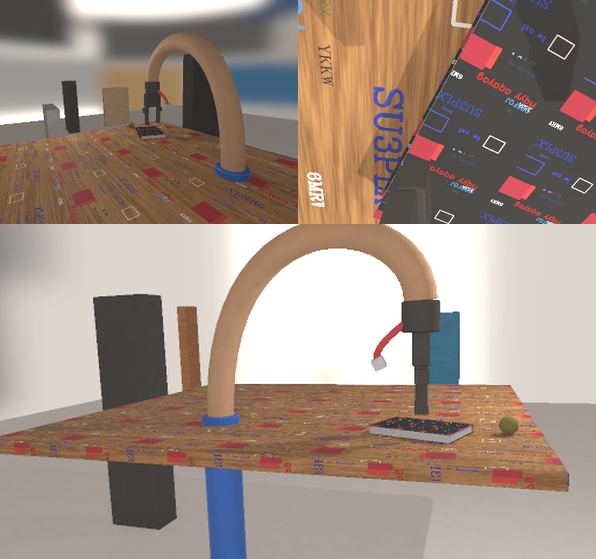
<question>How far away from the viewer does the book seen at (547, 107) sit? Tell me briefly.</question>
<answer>Roughly 127 millimetres from the viewpoint.</answer>
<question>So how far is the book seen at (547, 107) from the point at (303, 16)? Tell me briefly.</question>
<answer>Just about 115 millimetres.</answer>
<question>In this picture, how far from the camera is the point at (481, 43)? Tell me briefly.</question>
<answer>About 116 millimetres from the camera.</answer>
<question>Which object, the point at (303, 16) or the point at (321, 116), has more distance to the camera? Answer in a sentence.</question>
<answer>That would be the point at (321, 116).</answer>
